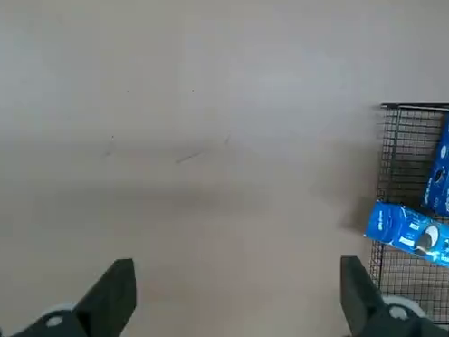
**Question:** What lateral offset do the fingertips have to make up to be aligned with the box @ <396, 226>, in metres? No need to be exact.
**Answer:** right by 0.20

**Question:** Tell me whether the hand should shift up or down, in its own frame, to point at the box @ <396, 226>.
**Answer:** down

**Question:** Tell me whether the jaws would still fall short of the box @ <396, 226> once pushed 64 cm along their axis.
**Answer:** No.

